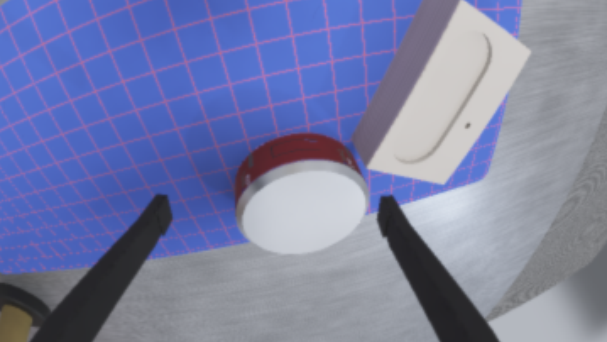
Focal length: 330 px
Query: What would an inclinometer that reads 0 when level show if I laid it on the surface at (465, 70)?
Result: approx. 0 deg
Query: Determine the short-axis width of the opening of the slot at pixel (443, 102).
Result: approx. 3.4 cm
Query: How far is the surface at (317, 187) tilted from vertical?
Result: approx. 90 deg
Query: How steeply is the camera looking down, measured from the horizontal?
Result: approx. 47 deg
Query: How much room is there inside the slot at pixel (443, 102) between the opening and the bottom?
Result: approx. 0.4 cm
